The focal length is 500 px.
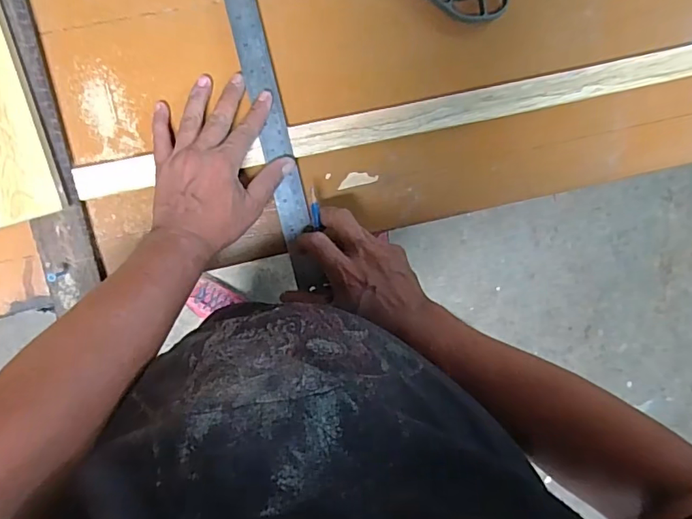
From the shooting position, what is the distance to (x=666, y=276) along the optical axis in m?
1.399

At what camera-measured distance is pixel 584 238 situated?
1.371 meters

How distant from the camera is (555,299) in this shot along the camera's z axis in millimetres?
1390

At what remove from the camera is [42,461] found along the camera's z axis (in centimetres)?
26.4

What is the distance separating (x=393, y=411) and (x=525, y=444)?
0.647 feet

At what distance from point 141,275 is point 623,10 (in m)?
0.529

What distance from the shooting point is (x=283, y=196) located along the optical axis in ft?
1.612

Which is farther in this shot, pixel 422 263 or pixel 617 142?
pixel 422 263

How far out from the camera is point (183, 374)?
29.8 cm

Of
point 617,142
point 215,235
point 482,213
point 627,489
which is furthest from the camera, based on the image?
point 482,213

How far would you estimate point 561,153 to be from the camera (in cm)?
52.8

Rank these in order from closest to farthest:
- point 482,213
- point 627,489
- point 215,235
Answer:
point 627,489 → point 215,235 → point 482,213

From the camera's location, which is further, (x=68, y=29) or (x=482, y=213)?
(x=482, y=213)

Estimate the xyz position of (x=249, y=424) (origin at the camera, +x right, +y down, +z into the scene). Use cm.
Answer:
(-4.8, 8.2, 24.4)

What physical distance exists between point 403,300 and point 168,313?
0.671ft

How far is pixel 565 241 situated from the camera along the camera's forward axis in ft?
4.445

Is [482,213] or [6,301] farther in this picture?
[482,213]

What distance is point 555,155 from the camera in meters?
0.528

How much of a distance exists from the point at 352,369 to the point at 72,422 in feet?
0.538

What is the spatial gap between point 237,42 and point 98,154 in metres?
0.173

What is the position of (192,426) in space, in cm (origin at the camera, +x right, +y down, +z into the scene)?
(-7.7, 8.4, 24.7)

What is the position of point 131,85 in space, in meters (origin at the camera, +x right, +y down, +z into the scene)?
(-0.206, -0.167, 0.474)

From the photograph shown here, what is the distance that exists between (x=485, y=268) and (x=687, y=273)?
57.7 cm
